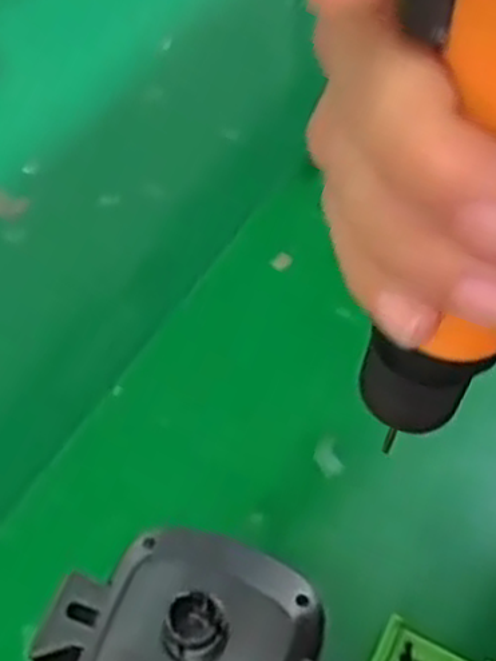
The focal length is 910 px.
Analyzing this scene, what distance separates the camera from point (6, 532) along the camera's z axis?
0.394 m

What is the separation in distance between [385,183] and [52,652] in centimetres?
20.8

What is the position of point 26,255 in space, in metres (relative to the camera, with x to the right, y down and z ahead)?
(-0.116, -0.040, 0.479)

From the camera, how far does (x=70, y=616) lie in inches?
12.13

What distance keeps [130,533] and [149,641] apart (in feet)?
0.298

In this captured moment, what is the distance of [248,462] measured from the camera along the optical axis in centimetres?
39.5

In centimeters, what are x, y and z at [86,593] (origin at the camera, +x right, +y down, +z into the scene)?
(-5.1, 8.2, 31.1)

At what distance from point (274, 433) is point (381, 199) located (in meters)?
0.243

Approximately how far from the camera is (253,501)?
15.39 inches

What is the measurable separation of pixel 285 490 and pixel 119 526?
69 millimetres

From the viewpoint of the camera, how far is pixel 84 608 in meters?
0.309

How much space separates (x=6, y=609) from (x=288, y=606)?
0.414 ft

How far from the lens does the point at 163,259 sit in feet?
1.528

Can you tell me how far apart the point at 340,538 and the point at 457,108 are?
0.265 meters

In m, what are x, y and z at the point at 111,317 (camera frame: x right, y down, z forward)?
(-0.068, -0.008, 0.460)

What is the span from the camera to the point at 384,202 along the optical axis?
0.530ft

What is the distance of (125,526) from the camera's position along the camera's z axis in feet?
1.273

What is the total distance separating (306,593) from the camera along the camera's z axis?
0.308m
